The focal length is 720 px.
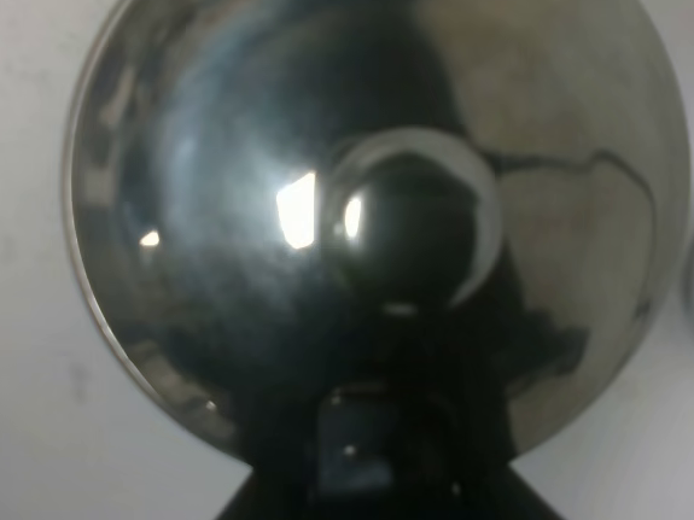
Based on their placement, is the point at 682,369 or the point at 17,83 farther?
the point at 682,369

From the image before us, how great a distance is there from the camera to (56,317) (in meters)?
0.22

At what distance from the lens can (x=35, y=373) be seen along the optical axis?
0.723 ft

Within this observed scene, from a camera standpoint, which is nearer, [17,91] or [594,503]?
[17,91]

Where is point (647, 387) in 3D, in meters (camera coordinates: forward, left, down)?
(0.307, -0.125, 0.053)

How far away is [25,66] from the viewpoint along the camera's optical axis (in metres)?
0.20

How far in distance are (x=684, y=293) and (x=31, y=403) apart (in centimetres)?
24.2

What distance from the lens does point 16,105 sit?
0.20 metres

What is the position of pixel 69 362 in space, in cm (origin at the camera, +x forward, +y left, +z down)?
(22.3, 8.5, 3.1)

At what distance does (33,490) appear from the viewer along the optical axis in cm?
9.3

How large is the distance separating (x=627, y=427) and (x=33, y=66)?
0.26 m

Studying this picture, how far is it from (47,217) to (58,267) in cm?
1.5

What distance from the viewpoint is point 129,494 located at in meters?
0.24

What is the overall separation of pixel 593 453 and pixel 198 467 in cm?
16.3

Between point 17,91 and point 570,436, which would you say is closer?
point 17,91

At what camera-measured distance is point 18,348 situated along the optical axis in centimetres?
21.7

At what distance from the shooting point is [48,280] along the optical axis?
0.22 meters

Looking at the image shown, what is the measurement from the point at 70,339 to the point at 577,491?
21.2 centimetres

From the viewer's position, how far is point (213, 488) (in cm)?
24.9

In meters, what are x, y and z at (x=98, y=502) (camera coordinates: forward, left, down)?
(0.109, 0.037, 0.036)

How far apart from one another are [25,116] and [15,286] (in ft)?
0.16
